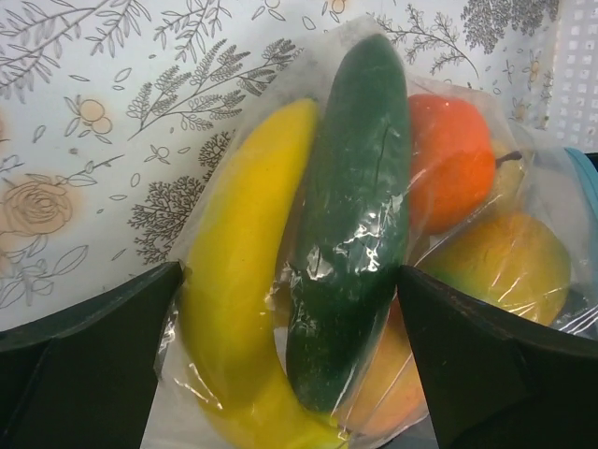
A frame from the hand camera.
With a barrier placed midway between the dark green cucumber and the yellow banana, which side of it in the image, left or right, would the arm reach to grab the yellow banana?
Options: left | right
left
If the gripper swept sideways toward the yellow-orange fruit @ (500, 257), which of its sides, right or left, would the gripper reach last, as seen from the camera?
Options: left | right
right
From the camera's view, which side of the orange fruit @ (448, 159) should I push, left or right, to slide it toward the yellow banana?
Options: right | left
right
If this photo were printed mirror-reversed across a two-page spread, which page would the orange fruit @ (448, 159) be on, left or right?
Options: right | left
left
If this image loads line by line from the top down, which of the orange fruit @ (448, 159) or the yellow-orange fruit @ (500, 257) appears on screen first?
Options: the yellow-orange fruit | the orange fruit
the orange fruit
If the gripper were lined up over the yellow-orange fruit @ (500, 257) but meant to reach the dark green cucumber, which way should it shift in the image, right or left?
Options: left | right
left
